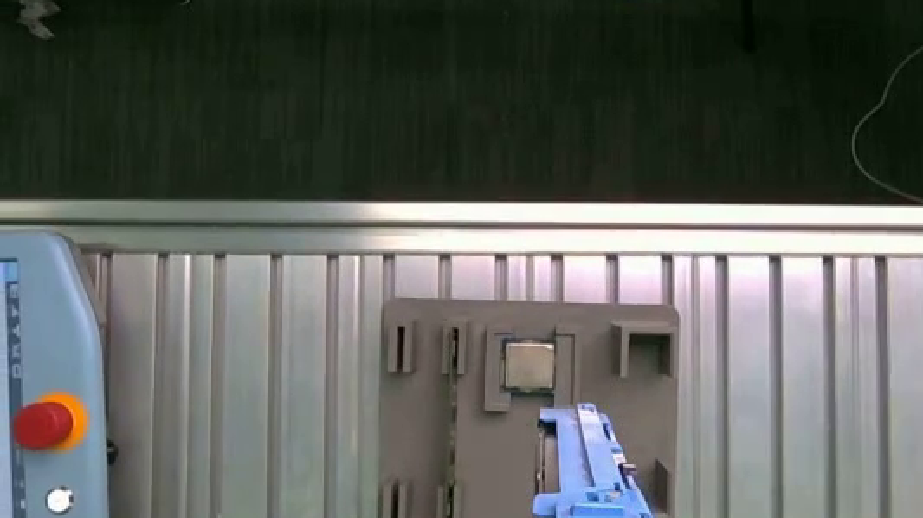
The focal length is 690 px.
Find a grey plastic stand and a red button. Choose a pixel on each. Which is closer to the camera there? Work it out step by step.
Grey plastic stand: pixel (471, 371), depth: about 47.2 cm
Red button: pixel (44, 423), depth: about 41.2 cm
Comparison: 41.2 < 47.2
Closer: red button
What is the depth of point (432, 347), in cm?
47.3
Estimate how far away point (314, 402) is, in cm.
47.9
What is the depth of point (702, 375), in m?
0.49
